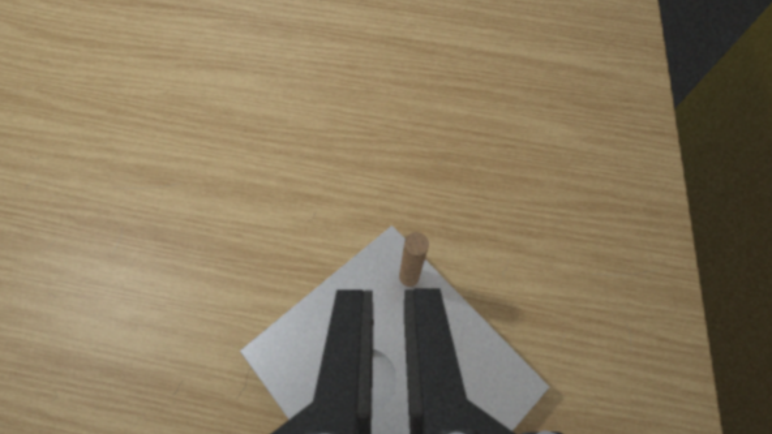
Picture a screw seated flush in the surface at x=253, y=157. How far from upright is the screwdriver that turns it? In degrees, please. 0
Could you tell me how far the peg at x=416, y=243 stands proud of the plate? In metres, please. 0.05
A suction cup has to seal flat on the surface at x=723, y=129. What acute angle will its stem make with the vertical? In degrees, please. 90
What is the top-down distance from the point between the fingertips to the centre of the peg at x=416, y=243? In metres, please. 0.05
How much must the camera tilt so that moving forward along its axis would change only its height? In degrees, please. 25
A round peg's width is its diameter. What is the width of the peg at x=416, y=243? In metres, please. 0.01
